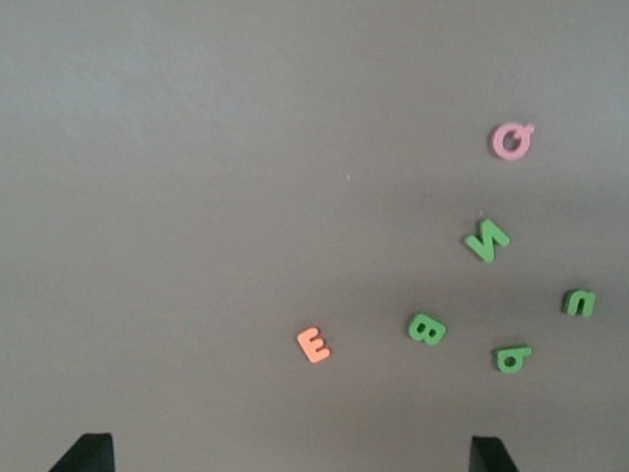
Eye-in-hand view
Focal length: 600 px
**Question:** Please tell me the depth of the point at <606, 196> as seen from the camera. Give it in centimetres. A rough figure will do.
**Answer:** Its depth is about 55 centimeters.

**Question:** Please determine how far apart the point at <264, 370> and the point at <606, 196> are. Give it in centimetres. A rough figure will do.
**Answer:** My estimate is 36 centimeters.

**Question:** What is the Euclidean distance between the point at <381, 465> and the point at <370, 62>? Give it in centimetres. A rough figure will do.
**Answer:** Roughly 39 centimeters in a straight line.

**Question:** 38 centimeters: is the point at <381, 465> farther than that from the camera?
**Answer:** yes

**Question:** how far away is the point at <92, 374> from the camera in this shot
Give it in centimetres. A rough figure will do.
**Answer:** About 59 centimeters from the camera.

**Question:** Please tell me the depth of the point at <264, 370> as seen from the camera. Give it in centimetres. A rough figure will do.
**Answer:** Estimated at 58 centimeters.

**Question:** Along the viewing direction, how far away is the point at <218, 447>? Give it in centimetres. A rough figure will do.
**Answer:** That's 60 centimeters.

**Question:** Quick sanity check: the point at <541, 404> more than 130 centimeters out from the camera?
**Answer:** no

